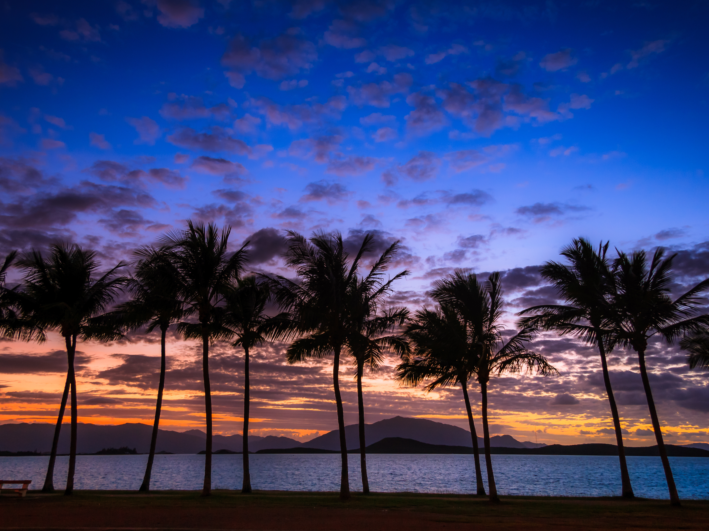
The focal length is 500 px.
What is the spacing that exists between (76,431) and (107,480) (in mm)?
65975

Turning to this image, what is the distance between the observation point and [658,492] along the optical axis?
186 feet

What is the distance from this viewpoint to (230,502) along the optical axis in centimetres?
1983

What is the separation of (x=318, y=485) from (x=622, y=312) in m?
49.4

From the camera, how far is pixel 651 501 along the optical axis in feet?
71.8

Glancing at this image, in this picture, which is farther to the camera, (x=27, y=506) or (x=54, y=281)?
(x=54, y=281)

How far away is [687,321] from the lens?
20073 millimetres

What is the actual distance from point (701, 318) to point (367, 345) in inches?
536

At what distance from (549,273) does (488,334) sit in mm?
3980

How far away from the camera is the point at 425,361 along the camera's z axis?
26.9 m

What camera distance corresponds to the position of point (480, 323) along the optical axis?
76.6ft

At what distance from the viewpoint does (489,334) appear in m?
23.0

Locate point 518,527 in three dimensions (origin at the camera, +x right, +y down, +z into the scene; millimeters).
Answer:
(4237, 6810, 13056)

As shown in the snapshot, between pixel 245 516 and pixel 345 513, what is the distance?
3275mm

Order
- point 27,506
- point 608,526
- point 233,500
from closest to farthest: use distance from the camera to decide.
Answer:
1. point 608,526
2. point 27,506
3. point 233,500

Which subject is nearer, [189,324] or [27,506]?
[27,506]

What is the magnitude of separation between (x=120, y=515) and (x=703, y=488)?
74.7 metres

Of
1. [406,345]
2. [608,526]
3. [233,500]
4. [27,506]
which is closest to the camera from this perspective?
[608,526]

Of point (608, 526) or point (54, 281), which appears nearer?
point (608, 526)

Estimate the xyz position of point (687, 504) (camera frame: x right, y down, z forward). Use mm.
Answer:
(13642, 9828, 20878)

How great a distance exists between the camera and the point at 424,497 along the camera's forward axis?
2408 centimetres

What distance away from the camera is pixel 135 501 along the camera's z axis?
771 inches

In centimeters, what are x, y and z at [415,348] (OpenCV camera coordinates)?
(331, 452, 2730)
